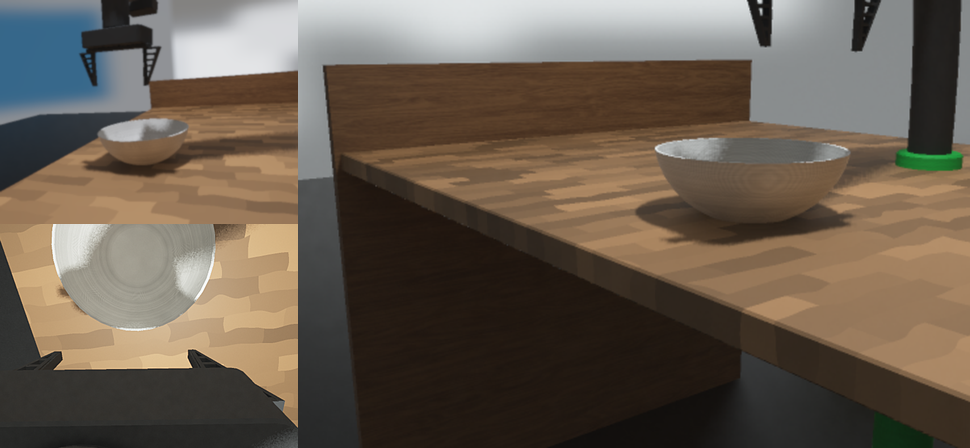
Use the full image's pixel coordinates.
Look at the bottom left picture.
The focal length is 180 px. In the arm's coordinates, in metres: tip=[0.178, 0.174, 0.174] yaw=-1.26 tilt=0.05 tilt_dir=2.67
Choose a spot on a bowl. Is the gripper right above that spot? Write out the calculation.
Bowl: pixel (133, 243)
Spot straight below the gripper: (138, 312)
Offset right in the image ≈ -0.005 m
Offset up in the image ≈ 0.097 m
Image right, in the arm's axes = (cos(yaw), sin(yaw)) = (cos(-1.26), sin(-1.26)) = (0.306, -0.952)
Image up, in the arm's axes = (-sin(yaw), cos(yaw)) = (0.952, 0.306)
Move = offset right × image right + offset up × image up = -0.005 × (0.306, -0.952) + 0.097 × (0.952, 0.306) = (0.091, 0.034) m
Target = tip + move = (0.178, 0.174) + (0.091, 0.034) = (0.269, 0.208) m
Distance to move = √(0.091² + 0.034²) = 0.097 m
Lined up (within 0.02 m)? 0.097 ≥ 0.02, so no
